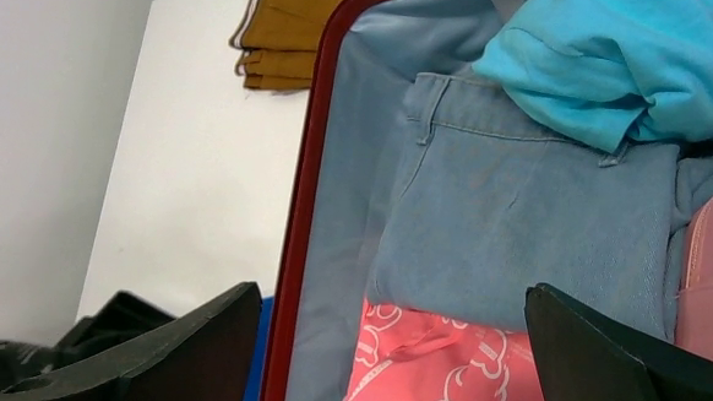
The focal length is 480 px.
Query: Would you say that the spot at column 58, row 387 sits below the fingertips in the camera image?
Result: yes
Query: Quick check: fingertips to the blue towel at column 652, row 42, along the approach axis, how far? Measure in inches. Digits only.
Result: 5.0
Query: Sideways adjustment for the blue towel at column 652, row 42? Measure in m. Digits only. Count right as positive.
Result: 0.122
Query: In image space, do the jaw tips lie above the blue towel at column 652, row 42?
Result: no
